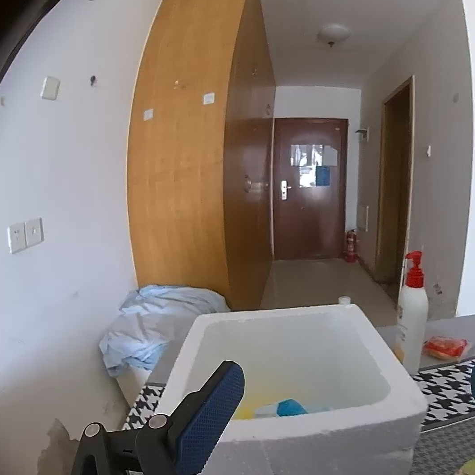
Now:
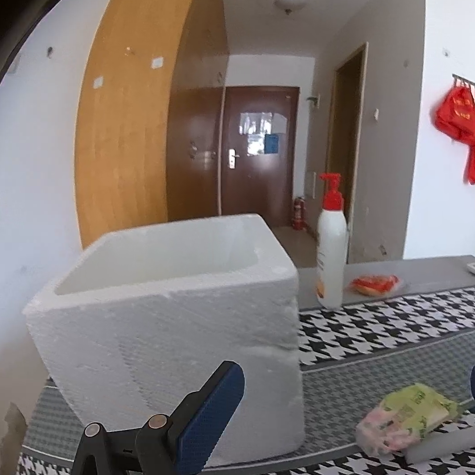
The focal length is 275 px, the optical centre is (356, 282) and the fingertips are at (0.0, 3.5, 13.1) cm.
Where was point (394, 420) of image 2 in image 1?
out of view
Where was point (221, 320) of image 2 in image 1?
[366, 443]
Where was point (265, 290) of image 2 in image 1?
[405, 421]
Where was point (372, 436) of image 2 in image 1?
out of view
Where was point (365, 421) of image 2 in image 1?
out of view
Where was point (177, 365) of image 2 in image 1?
[320, 473]
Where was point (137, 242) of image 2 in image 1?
[237, 328]
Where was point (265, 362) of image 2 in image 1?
[391, 461]
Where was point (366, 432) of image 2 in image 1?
out of view
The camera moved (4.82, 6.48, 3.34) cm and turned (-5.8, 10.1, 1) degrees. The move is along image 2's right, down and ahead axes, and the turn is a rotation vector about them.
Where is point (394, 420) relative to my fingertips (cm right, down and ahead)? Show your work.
Same point in image 1: out of view, so can't triangulate
Depth ≈ 21.0 cm
Right of the camera ≈ 3.2 cm
Down from the camera ≈ 11.7 cm
From the fingertips = (right, down, depth) - fingertips = (3.2, 11.7, 21.0) - (0.0, 3.5, 13.1) = (3.2, 8.2, 7.9) cm
Would the fingertips close on that exact spot? no
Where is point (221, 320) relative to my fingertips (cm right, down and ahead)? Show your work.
Same point in image 1: (366, 443)
Lens distortion: too large to triangulate
Depth ≈ 12.4 cm
Right of the camera ≈ -6.7 cm
Down from the camera ≈ 1.9 cm
From the fingertips = (right, down, depth) - fingertips = (-6.7, 1.9, 12.4) - (0.0, 3.5, 13.1) = (-6.7, -1.6, -0.7) cm
Would the fingertips close on that exact spot? no
